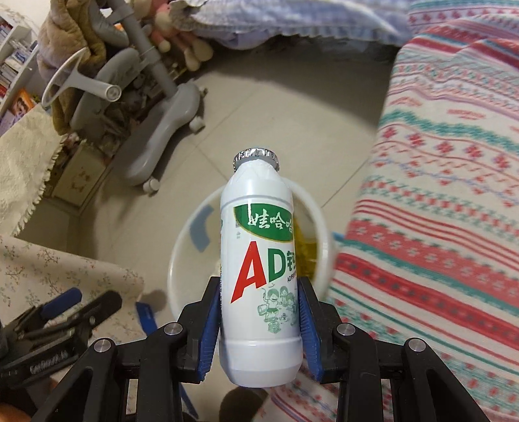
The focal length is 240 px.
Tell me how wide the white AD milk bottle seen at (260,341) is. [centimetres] It's about 3 cm across.
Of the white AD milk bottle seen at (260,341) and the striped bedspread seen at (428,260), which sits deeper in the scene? The striped bedspread is further away.
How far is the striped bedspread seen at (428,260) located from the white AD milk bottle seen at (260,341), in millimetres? ~122 mm
